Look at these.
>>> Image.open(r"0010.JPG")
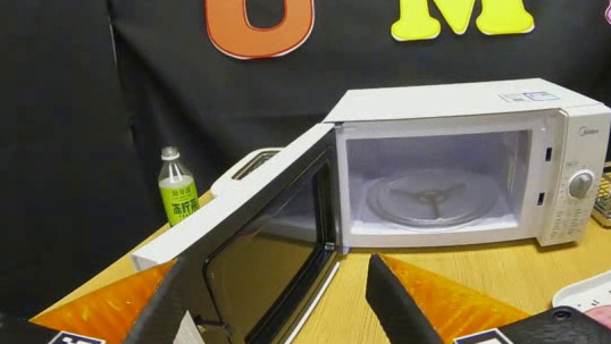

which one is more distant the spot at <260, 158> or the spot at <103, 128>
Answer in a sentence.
Of the pair the spot at <260, 158> and the spot at <103, 128>, the one farther out is the spot at <103, 128>.

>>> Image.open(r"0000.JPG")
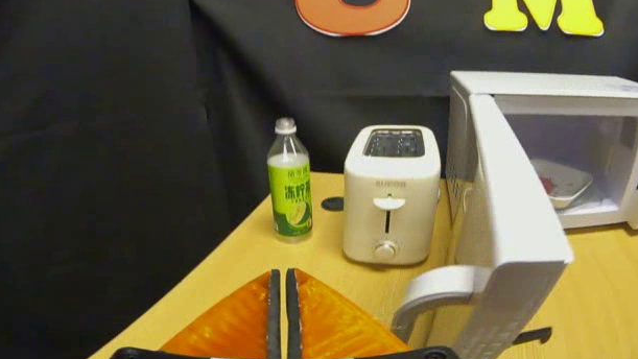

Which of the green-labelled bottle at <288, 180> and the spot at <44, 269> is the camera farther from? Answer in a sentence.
Between the green-labelled bottle at <288, 180> and the spot at <44, 269>, the more distant from the lens is the spot at <44, 269>.

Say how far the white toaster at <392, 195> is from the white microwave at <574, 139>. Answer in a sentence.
From the white toaster at <392, 195> to the white microwave at <574, 139> it is 386 mm.

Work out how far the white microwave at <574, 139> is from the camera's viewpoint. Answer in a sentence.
Relative to the camera, the white microwave at <574, 139> sits at a depth of 458 mm.

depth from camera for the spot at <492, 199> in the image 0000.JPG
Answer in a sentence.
The picture puts the spot at <492, 199> in the image 0000.JPG at a depth of 135 mm.

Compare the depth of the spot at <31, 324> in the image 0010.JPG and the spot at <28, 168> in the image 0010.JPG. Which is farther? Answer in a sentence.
Of the spot at <31, 324> in the image 0010.JPG and the spot at <28, 168> in the image 0010.JPG, the one farther from the camera is the spot at <28, 168> in the image 0010.JPG.

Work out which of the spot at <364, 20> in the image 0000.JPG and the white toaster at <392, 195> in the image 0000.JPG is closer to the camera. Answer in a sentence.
Comparing the spot at <364, 20> in the image 0000.JPG and the white toaster at <392, 195> in the image 0000.JPG, the smaller distance from the camera belongs to the white toaster at <392, 195> in the image 0000.JPG.

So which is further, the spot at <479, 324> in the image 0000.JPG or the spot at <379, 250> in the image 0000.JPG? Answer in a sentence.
Of the pair the spot at <479, 324> in the image 0000.JPG and the spot at <379, 250> in the image 0000.JPG, the one farther out is the spot at <379, 250> in the image 0000.JPG.

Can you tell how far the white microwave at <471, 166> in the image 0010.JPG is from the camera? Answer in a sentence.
Measured from the camera, the white microwave at <471, 166> in the image 0010.JPG is 601 mm away.

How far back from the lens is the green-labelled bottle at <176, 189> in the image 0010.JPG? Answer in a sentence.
The range from the camera to the green-labelled bottle at <176, 189> in the image 0010.JPG is 524 mm.

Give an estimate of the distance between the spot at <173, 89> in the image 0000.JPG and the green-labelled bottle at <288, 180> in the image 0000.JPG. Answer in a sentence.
The straight-line distance between the spot at <173, 89> in the image 0000.JPG and the green-labelled bottle at <288, 180> in the image 0000.JPG is 418 mm.

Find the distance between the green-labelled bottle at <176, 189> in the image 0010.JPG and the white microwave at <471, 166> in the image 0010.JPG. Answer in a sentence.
The real-world distance between the green-labelled bottle at <176, 189> in the image 0010.JPG and the white microwave at <471, 166> in the image 0010.JPG is approximately 494 mm.

